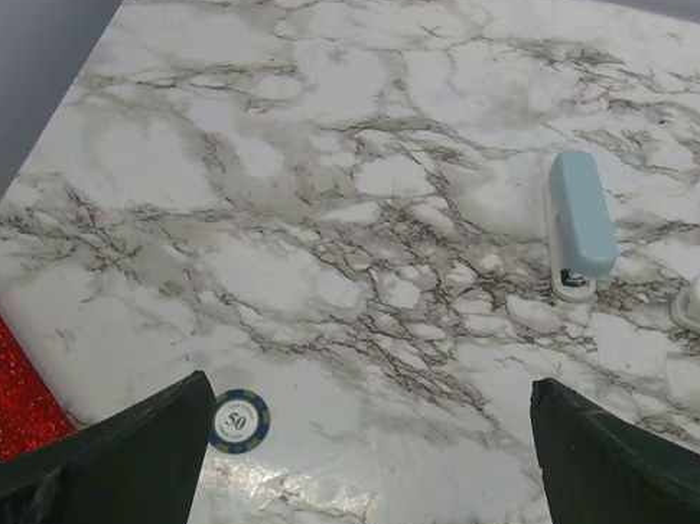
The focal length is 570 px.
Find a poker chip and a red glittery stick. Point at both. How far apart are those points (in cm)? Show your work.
Poker chip: pixel (243, 415), depth ≈ 34.8 cm
Red glittery stick: pixel (6, 397), depth ≈ 31.0 cm
Offset in the image plane ≈ 12.3 cm
Depth offset = 34.8 − 31.0 = 3.8 cm
Total distance = √(offset in the image plane² + depth offset²) = √(12.3² + 3.8²) = 12.9 cm
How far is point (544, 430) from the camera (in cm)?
13.6
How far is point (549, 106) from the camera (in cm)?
46.8
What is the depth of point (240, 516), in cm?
32.4
